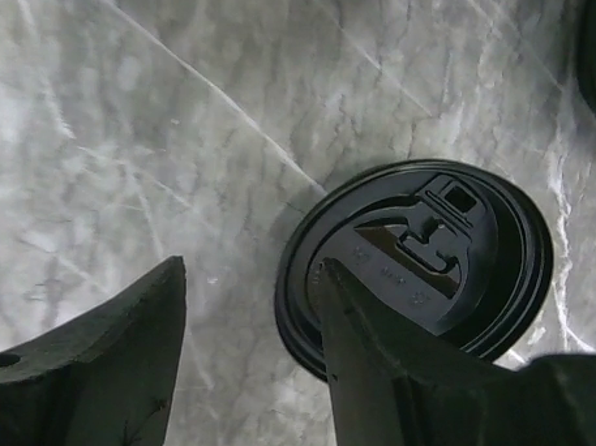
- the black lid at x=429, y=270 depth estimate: 185mm
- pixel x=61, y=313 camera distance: 171mm
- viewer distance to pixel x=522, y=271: 182mm
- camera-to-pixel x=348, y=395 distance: 97mm
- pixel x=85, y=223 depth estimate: 161mm
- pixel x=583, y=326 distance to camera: 221mm
